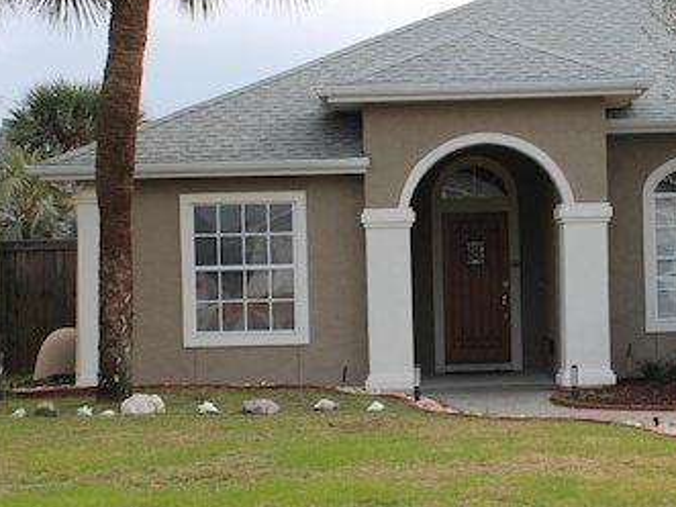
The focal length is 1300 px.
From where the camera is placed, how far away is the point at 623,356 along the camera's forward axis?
1581 centimetres

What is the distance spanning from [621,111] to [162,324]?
20.1ft

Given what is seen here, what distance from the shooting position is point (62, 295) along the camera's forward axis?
64.7 ft

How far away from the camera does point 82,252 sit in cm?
1595

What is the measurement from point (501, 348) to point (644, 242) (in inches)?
110

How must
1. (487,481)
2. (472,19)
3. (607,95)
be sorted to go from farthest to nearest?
1. (472,19)
2. (607,95)
3. (487,481)

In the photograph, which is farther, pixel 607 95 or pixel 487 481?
pixel 607 95

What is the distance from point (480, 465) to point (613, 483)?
1.15 metres

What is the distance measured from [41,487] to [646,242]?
30.5ft

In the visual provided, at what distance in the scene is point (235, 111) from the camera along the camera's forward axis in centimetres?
1665

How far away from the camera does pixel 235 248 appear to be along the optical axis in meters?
15.7

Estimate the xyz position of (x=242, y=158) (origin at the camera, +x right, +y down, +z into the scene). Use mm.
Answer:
(-1127, -1119, 15402)

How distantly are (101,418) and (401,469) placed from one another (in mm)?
4473

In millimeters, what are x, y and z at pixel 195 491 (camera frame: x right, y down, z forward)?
(-911, 1520, 8395)

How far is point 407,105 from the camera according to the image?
49.5 ft

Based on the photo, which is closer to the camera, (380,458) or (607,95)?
(380,458)

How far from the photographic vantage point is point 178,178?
613 inches

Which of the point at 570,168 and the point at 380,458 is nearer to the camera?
the point at 380,458

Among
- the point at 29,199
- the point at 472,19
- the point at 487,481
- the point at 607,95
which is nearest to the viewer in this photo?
the point at 487,481

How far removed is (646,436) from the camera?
422 inches

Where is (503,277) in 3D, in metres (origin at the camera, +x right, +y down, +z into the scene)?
(2.26, 0.32, 17.68)

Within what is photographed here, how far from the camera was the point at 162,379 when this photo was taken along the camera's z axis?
15.7m

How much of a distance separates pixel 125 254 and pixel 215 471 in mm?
4910
